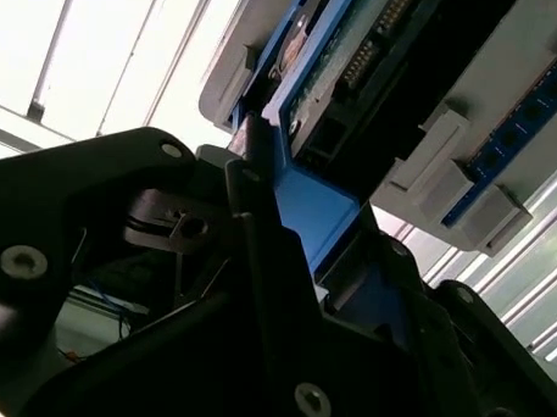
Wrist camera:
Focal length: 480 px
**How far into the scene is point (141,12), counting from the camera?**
about 24.5 centimetres

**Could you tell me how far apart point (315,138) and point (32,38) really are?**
about 20.3 centimetres

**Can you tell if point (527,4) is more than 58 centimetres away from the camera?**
no

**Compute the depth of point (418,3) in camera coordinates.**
about 10.7 centimetres

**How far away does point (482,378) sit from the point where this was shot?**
about 10.0 centimetres

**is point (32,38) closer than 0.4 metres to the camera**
yes

